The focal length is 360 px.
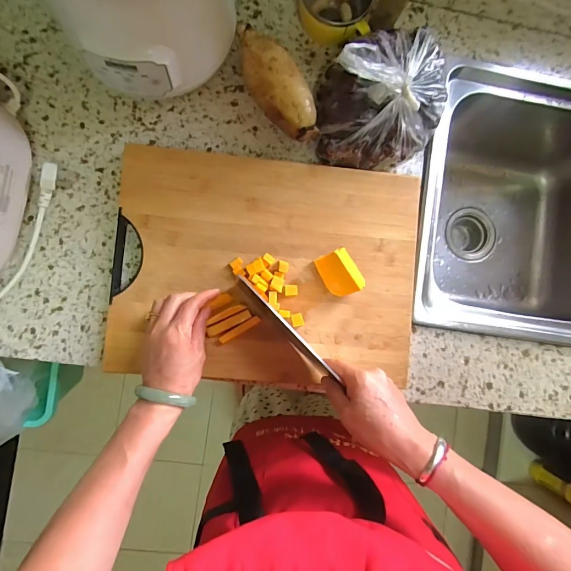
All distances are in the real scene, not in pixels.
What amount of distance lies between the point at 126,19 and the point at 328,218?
301mm

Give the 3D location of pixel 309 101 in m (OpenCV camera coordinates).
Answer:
(0.030, -0.232, 0.458)

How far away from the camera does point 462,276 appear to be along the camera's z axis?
75.1cm

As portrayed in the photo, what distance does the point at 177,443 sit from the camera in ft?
4.011

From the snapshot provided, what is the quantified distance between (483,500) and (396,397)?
11.2cm

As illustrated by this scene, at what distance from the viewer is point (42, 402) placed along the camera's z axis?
0.517m

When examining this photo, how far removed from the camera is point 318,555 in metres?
0.248

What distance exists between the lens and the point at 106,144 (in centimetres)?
48.6

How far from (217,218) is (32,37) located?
0.346 meters

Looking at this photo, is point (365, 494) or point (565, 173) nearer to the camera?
point (365, 494)

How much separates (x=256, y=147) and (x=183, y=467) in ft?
3.626

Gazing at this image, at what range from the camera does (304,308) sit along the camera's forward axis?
0.486 m

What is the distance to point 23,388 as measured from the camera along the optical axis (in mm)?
472

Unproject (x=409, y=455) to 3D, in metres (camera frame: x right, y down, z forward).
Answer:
(0.115, 0.158, 0.337)

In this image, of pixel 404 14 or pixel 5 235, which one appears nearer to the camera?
pixel 5 235

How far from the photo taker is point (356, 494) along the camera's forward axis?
40.3cm

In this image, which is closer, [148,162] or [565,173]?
[148,162]

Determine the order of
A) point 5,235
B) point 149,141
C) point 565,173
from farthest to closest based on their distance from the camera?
point 565,173, point 149,141, point 5,235

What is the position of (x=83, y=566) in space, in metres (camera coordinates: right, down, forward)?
(-0.162, 0.225, 0.290)

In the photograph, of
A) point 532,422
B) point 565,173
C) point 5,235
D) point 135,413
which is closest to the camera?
point 135,413

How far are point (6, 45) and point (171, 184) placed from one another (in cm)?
29.1

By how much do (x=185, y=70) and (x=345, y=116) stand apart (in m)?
0.202

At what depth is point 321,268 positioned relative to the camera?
1.552ft
